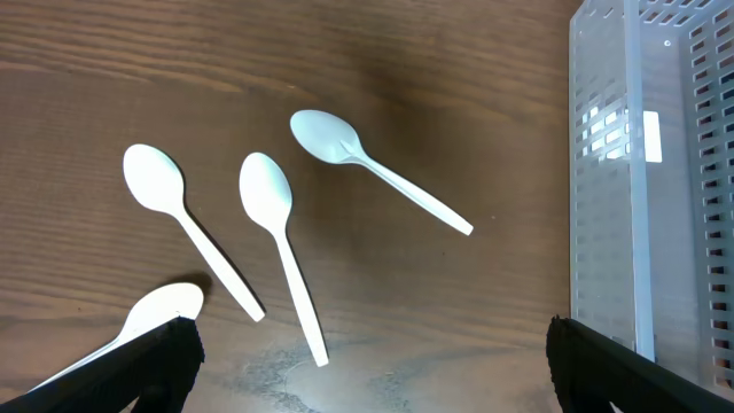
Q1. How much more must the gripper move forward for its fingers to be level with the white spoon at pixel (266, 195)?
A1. 18.9 cm

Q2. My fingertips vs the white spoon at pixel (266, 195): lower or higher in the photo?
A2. lower

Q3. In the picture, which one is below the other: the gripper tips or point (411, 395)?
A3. point (411, 395)

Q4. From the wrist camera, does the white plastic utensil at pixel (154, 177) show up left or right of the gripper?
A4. left

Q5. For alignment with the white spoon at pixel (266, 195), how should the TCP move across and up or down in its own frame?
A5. left by 7.8 cm; down by 4.5 cm

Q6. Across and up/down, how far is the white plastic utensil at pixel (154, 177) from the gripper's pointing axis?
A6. left by 16.5 cm; down by 3.2 cm

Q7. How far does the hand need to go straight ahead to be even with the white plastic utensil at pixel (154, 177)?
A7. 19.4 cm

